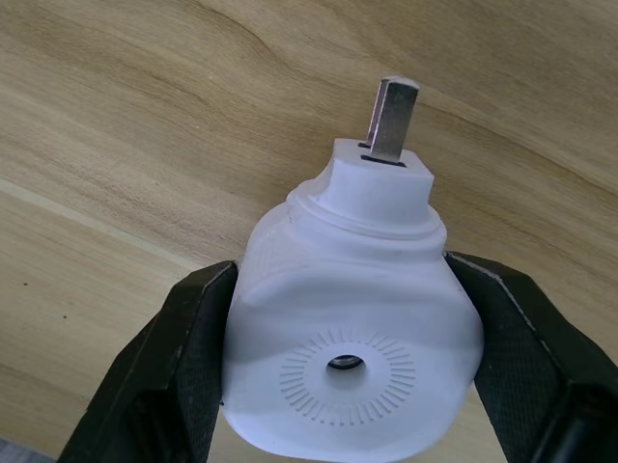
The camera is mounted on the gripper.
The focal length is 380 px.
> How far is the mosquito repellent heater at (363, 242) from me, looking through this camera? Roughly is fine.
74 mm
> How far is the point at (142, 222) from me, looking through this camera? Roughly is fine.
118 mm
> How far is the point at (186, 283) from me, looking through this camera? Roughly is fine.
80 mm
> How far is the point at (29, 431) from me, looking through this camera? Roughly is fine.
154 mm
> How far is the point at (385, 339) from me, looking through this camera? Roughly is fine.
76 mm
